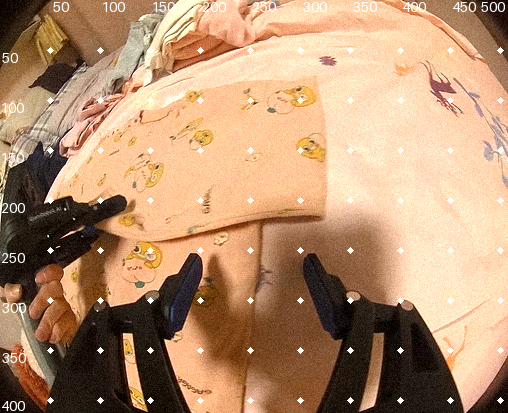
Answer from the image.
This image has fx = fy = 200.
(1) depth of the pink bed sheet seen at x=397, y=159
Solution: 0.126 m
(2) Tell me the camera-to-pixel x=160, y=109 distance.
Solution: 0.270 m
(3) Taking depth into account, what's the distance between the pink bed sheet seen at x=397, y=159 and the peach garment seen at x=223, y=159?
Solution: 0.154 m
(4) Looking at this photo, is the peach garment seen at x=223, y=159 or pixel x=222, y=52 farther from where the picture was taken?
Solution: pixel x=222, y=52
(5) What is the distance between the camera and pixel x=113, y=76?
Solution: 0.337 m
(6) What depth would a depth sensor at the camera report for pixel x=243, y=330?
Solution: 0.109 m
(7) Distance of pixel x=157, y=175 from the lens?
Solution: 0.195 m
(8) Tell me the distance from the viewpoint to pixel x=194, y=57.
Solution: 0.316 m
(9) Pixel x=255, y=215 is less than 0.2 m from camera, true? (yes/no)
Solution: yes
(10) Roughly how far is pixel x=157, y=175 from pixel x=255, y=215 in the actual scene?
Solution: 0.128 m
